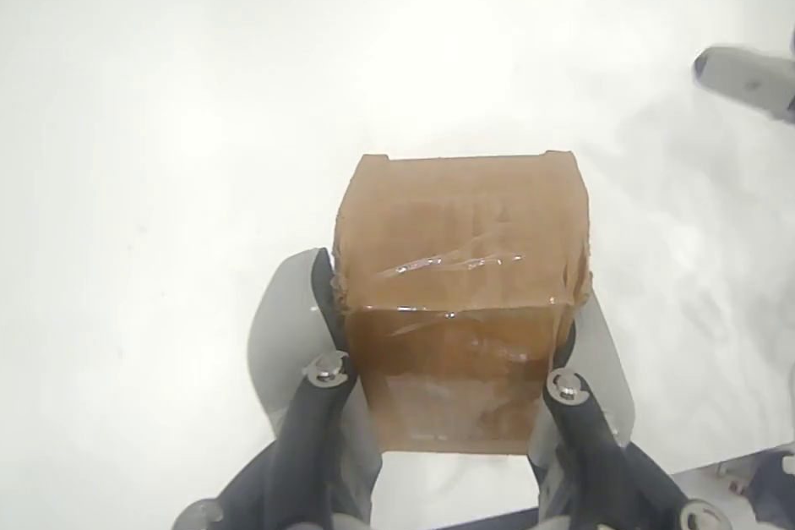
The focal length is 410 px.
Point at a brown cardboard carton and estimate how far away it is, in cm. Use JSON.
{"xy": [461, 262], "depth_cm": 10.3}
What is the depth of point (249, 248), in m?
0.29
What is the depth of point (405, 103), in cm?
31.2
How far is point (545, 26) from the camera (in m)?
0.33
